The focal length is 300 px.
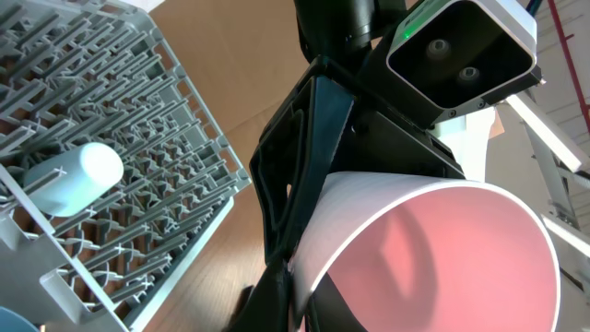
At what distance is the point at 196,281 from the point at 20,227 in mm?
327

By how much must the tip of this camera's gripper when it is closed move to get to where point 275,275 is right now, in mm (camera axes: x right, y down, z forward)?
(-5, -5, -17)

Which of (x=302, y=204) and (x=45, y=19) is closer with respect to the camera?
(x=302, y=204)

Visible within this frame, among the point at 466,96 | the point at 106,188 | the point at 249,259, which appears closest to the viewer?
the point at 466,96

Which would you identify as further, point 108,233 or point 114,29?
point 114,29

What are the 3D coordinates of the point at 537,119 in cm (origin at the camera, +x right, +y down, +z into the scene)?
(280.9, -54.5, 345.4)

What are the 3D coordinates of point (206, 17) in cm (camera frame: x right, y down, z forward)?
(-24.9, -40.6, 81.5)

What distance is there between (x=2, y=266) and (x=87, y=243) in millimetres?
101

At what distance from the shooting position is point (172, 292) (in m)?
0.508

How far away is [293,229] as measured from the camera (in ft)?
0.324

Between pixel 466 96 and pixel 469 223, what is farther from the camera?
pixel 466 96

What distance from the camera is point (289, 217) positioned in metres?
0.104

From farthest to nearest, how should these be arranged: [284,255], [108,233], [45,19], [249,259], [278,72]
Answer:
[278,72]
[249,259]
[45,19]
[108,233]
[284,255]

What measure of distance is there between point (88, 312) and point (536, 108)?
14.673 feet

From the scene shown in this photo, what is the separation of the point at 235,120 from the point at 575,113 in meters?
4.517

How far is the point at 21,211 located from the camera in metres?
0.301

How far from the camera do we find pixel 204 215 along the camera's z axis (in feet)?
2.037

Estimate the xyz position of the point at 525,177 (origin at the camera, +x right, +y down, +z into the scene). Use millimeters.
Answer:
(3124, 155, 4045)

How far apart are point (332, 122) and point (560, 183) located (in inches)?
201.35

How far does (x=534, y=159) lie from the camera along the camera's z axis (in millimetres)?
3972

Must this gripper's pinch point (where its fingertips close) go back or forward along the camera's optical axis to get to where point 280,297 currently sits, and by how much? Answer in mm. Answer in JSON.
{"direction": "back", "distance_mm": 28}

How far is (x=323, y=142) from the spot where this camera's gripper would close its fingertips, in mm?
49

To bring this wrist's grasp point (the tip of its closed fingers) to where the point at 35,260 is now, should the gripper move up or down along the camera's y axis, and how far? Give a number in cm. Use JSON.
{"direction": "down", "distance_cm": 5.7}

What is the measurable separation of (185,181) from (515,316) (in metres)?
0.635

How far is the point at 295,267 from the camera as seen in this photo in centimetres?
8.6

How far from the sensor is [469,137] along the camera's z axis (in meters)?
0.244

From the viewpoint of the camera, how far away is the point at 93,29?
560 mm
